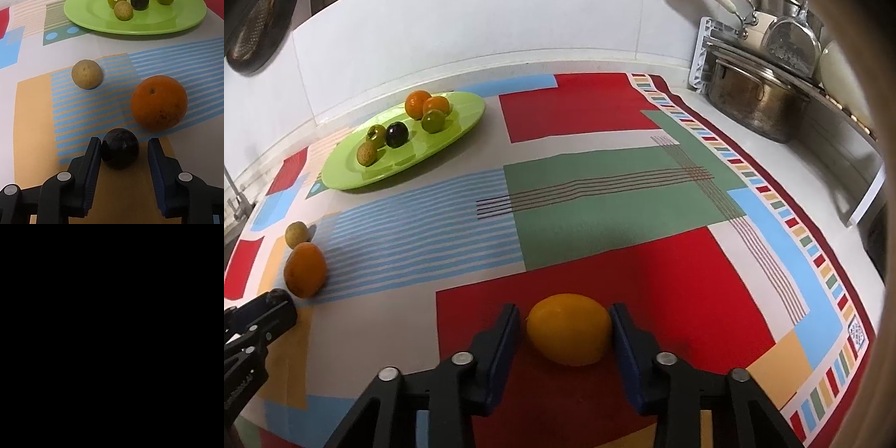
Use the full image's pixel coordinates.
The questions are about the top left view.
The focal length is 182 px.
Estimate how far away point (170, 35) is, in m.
0.21
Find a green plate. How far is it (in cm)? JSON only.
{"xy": [156, 26], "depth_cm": 20.7}
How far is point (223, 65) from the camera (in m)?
0.18
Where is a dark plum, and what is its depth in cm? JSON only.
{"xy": [120, 148], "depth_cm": 10.8}
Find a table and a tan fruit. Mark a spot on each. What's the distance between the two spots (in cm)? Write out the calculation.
Table: at (32, 109), depth ≈ 15.5 cm
Tan fruit: at (86, 74), depth ≈ 15.1 cm
Offset in the image plane ≈ 6.3 cm
Depth offset = 15.5 − 15.1 = 0.4 cm
Total distance = √(offset in the image plane² + depth offset²) = √(6.3² + 0.4²) = 6.3 cm
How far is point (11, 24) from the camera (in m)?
0.26
